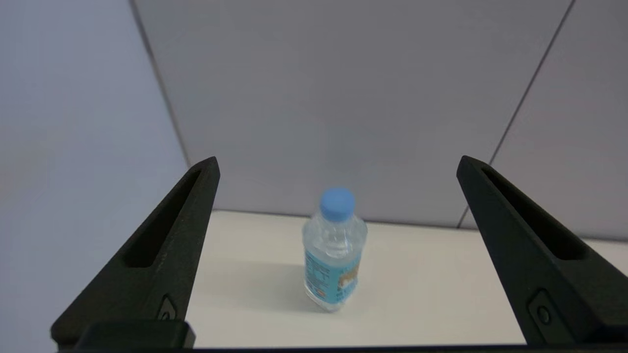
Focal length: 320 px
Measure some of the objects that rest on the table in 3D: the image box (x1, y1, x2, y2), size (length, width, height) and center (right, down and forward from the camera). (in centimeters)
clear plastic water bottle: [303, 188, 367, 311]; [6.4, 4.6, 17.6]; [2.1, 9.6, 34.7] cm

